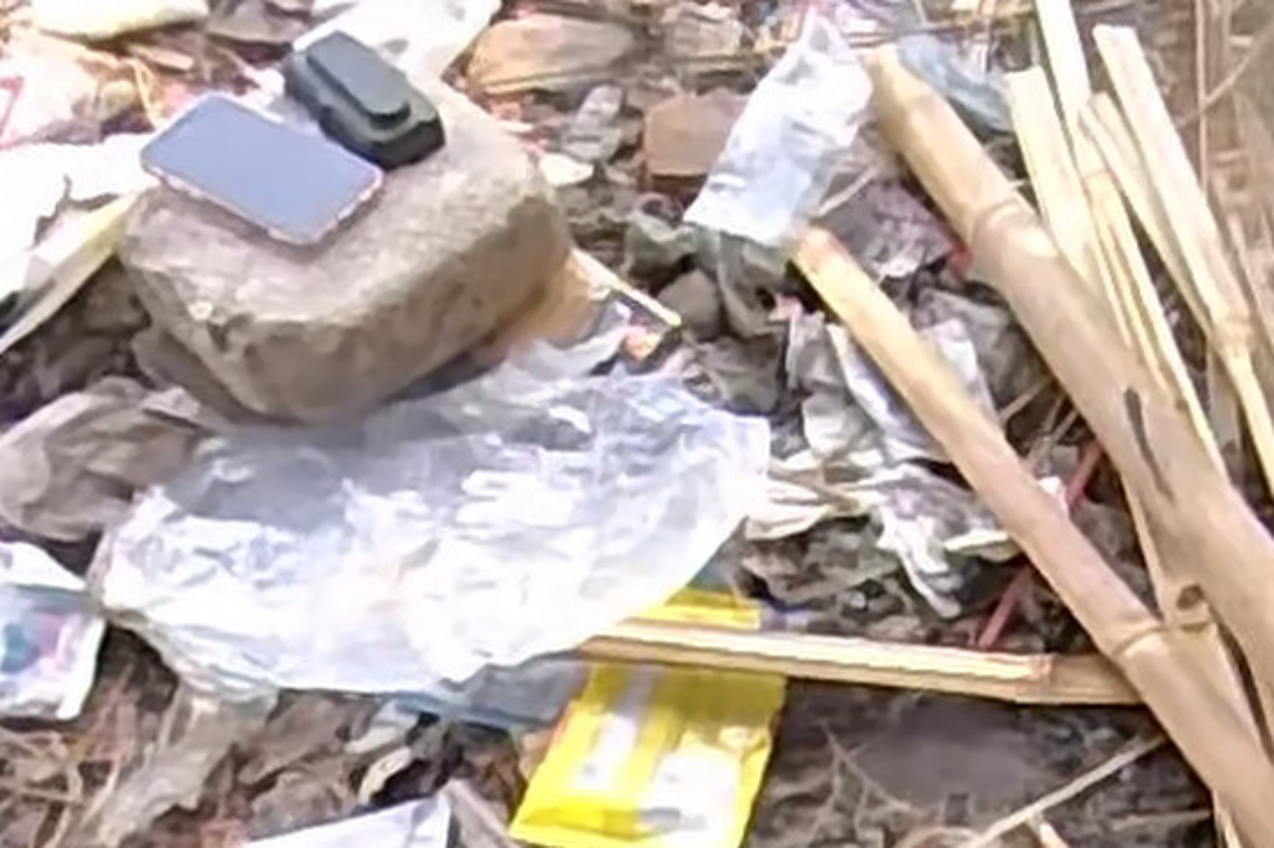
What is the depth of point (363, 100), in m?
1.036
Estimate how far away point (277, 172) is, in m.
1.011
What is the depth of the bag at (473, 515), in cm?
93.6
